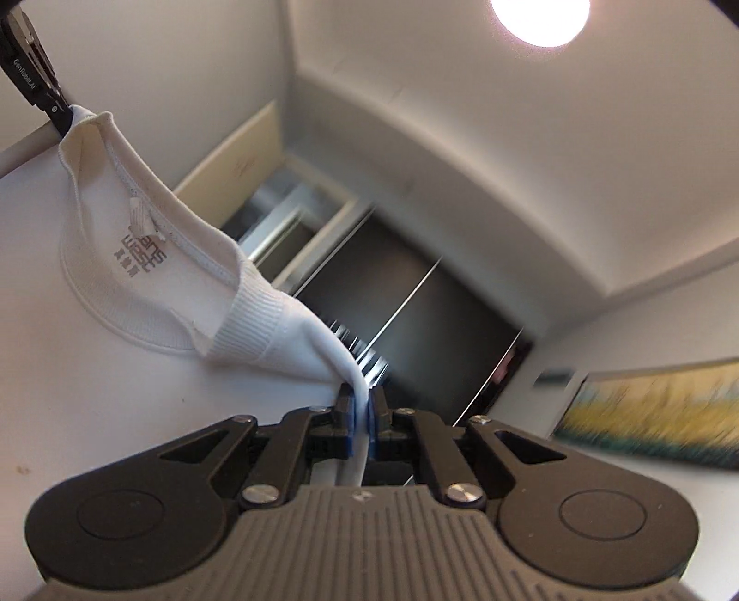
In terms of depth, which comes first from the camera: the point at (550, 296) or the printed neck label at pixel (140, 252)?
The printed neck label at pixel (140, 252)

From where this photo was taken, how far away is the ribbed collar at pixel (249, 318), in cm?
About 11.8 cm

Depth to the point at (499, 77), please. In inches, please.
About 61.7 in

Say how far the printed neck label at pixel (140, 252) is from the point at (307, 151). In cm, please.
About 323.4 cm

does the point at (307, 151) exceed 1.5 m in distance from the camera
Yes

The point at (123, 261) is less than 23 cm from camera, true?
Yes

